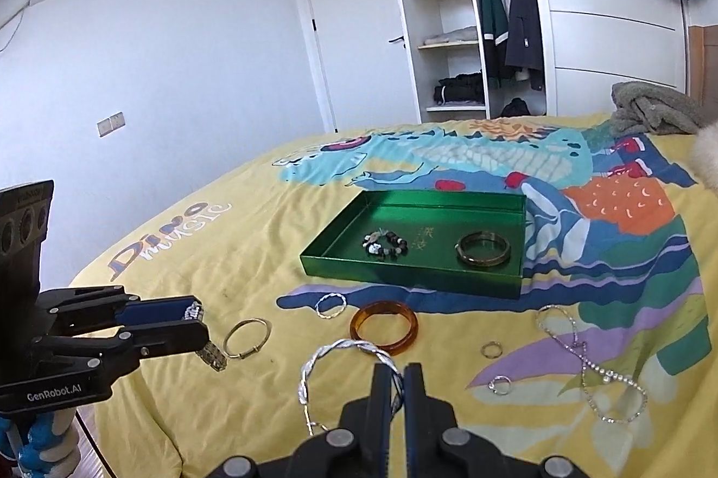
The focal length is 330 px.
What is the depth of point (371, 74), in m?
2.177
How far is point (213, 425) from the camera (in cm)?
29.8
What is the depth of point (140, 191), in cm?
143.3
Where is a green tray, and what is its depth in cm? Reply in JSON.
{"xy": [411, 277], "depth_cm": 41.0}
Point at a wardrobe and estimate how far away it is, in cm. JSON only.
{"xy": [484, 17], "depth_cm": 125.1}
